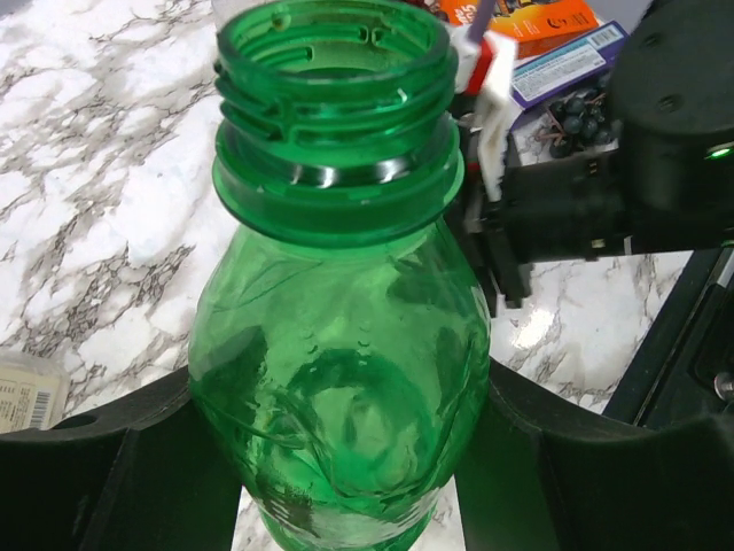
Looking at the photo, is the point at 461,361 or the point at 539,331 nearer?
the point at 461,361

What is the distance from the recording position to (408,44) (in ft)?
0.19

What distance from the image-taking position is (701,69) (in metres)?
0.15

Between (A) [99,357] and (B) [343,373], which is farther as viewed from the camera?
(A) [99,357]

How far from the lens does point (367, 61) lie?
0.06m

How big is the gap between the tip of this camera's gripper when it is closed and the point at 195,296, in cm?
27.7

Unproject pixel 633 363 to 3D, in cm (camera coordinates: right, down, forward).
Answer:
(24.9, 7.8, 42.1)

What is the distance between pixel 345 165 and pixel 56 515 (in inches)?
2.23

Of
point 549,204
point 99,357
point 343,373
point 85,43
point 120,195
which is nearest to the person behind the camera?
point 343,373

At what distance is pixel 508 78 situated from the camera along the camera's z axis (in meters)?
0.20

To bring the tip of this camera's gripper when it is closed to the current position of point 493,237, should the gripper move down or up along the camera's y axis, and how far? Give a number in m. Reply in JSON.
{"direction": "up", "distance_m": 0.041}

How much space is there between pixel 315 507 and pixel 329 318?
0.124 feet

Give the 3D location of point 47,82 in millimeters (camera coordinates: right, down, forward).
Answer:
(-318, -196, 438)

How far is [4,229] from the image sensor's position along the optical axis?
1.262 ft

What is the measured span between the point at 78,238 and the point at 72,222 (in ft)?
0.06

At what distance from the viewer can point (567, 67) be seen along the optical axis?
481mm

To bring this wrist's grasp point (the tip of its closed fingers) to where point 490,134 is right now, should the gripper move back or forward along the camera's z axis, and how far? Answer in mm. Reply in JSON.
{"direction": "forward", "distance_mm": 66}

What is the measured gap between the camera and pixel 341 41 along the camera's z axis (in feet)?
0.20

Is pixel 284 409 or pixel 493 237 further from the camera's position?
pixel 493 237

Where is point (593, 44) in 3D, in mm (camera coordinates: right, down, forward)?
(251, -265, 498)

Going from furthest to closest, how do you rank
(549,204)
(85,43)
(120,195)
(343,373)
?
(85,43), (120,195), (549,204), (343,373)

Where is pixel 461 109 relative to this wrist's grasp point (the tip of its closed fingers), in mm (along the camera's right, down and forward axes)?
(48, -97, 55)

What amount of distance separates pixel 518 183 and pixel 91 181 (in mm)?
378

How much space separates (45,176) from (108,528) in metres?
0.45

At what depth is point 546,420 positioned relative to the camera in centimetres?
7.3

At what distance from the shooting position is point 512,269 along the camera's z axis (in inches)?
9.84

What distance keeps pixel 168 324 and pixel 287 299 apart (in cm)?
34.7
